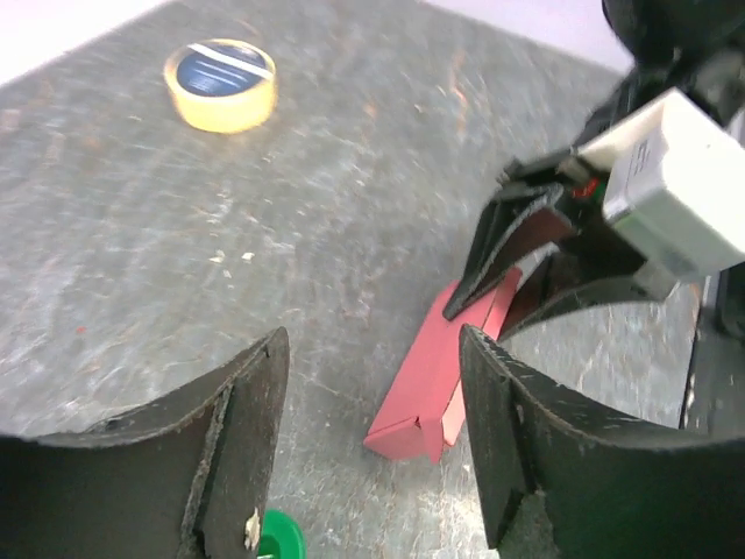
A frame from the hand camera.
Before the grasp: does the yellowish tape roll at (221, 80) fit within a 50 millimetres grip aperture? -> no
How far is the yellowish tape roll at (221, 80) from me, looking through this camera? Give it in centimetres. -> 44.7
